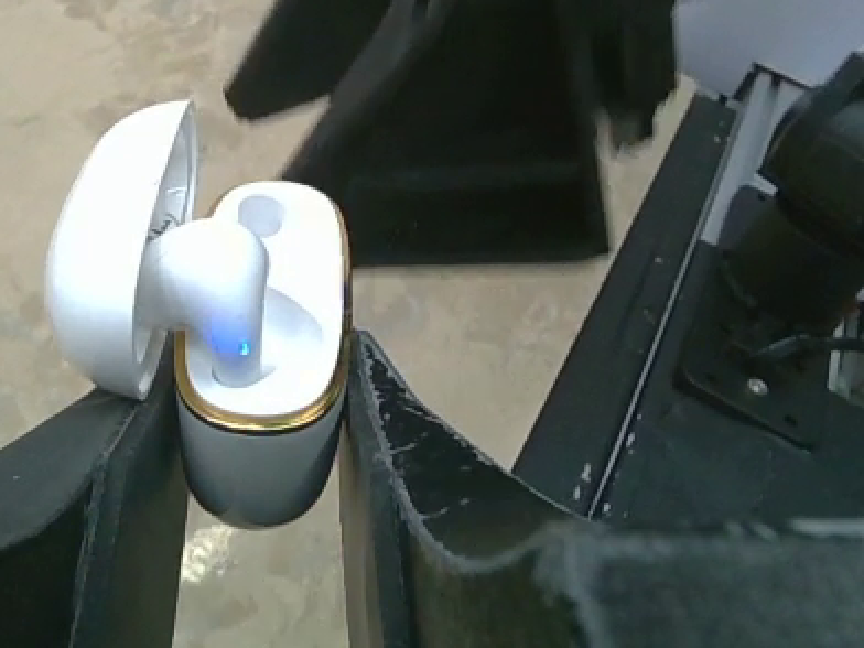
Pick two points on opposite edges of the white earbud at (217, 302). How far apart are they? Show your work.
Actual size ≈ 1.5 cm
Opposite edges: (137, 299), (262, 304)
Apparent size = √((262 − 137)² + (304 − 299)²) = 125 px
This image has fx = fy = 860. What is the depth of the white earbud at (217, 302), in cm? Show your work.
Distance from the camera = focal length × actual size ÷ apparent size = 860 × 1.5 ÷ 125 = 10.3 cm
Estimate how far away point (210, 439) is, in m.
0.10
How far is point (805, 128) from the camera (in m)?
0.40
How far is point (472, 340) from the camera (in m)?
0.43
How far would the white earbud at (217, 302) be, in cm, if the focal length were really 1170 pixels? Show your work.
Distance from the camera = focal length × actual size ÷ apparent size = 1170 × 1.5 ÷ 125 = 14.0 cm
